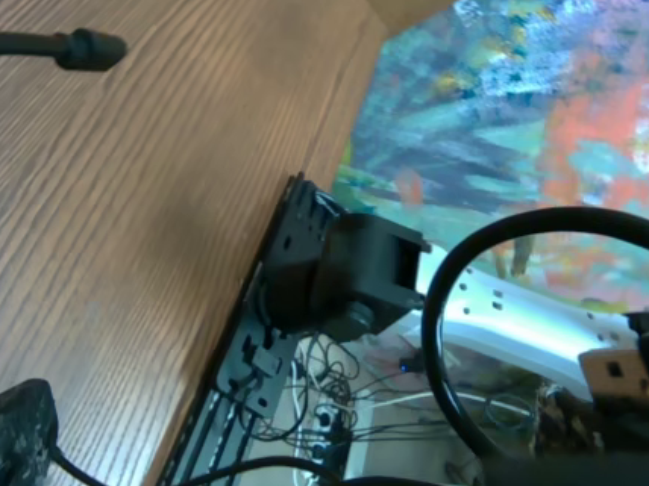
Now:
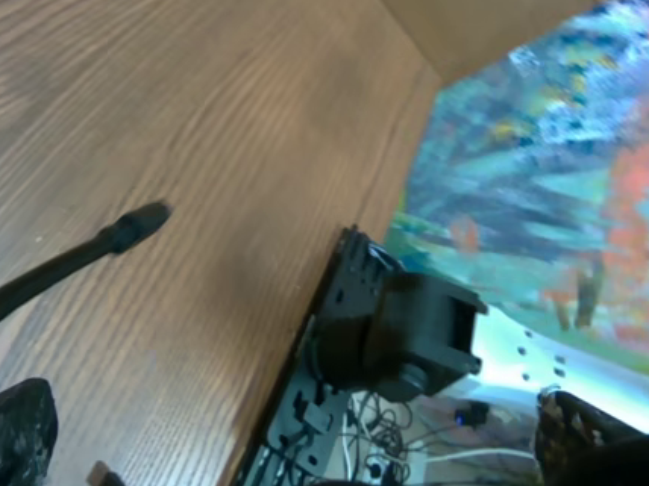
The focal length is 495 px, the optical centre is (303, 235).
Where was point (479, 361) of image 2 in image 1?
[423, 297]
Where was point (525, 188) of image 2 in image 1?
[467, 141]
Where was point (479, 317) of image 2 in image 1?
[423, 255]
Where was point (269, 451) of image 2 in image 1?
[218, 395]
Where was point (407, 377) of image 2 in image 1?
[354, 315]
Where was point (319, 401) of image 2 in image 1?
[267, 345]
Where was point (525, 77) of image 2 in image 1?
[468, 28]
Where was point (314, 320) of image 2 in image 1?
[261, 267]
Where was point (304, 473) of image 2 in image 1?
[254, 414]
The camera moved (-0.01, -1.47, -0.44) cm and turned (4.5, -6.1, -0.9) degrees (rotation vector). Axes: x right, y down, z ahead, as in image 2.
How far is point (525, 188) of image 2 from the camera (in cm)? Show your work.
In image 1: (467, 141)
Lens distortion: small
Without the rotation = (467, 141) rotated by (-4.5, 6.1, 0.9) degrees = (527, 181)
Disparity in y = 181 - 188 = -7 px, too small to triangulate
Depth by eye ≈ 93.5 cm
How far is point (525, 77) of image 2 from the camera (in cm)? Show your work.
In image 1: (468, 28)
Lens distortion: small
Without the rotation = (468, 28) rotated by (-4.5, 6.1, 0.9) degrees = (526, 68)
Disparity in y = 68 - 77 = -9 px, too small to triangulate
Depth by eye ≈ 77.8 cm
